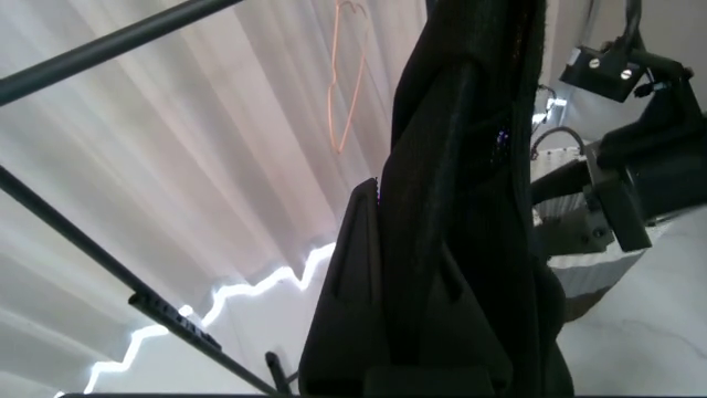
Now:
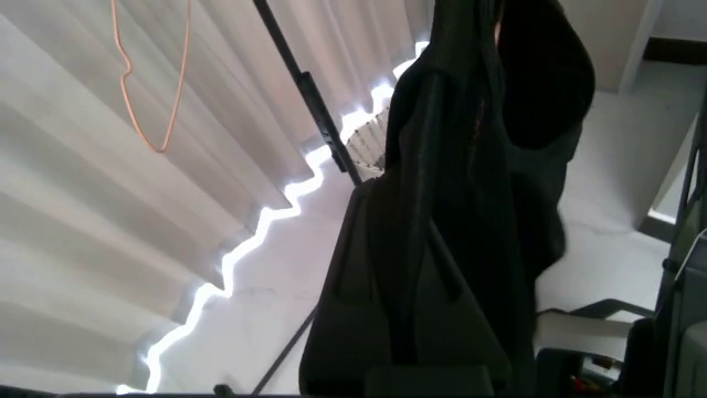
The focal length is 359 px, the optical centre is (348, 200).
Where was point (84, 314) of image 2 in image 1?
[191, 250]
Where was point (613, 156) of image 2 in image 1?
out of view
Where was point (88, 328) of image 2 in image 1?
[189, 262]
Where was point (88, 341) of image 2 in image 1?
[186, 272]
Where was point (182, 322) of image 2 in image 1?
[257, 285]
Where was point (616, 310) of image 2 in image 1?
out of view
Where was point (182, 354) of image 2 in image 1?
[249, 312]
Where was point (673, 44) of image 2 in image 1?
out of view
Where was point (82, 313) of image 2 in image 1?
[189, 248]
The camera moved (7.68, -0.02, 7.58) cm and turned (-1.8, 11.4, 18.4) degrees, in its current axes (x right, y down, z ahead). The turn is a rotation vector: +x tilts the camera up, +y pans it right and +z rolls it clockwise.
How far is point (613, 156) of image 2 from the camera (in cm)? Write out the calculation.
In image 1: out of view, so can't triangulate
Estimated depth ≈ 120.9 cm
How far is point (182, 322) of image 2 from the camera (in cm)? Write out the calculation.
In image 1: (257, 285)
Lens distortion: small
With the camera's turn undone = (257, 285) rotated by (1.8, -11.4, -18.4) degrees = (211, 316)
Shift in x = 211 − 182 = 29 px
Pixels from centre = 211 − 348 = -137 px
Depth = (focal length × move right − pixels from centre × move ahead) ÷ shift = (359 × 7.68 − (-137) × 7.58) ÷ 29 = (2757.12 − (-1038.46)) ÷ 29 = 3795.58 ÷ 29 = 130.9 cm
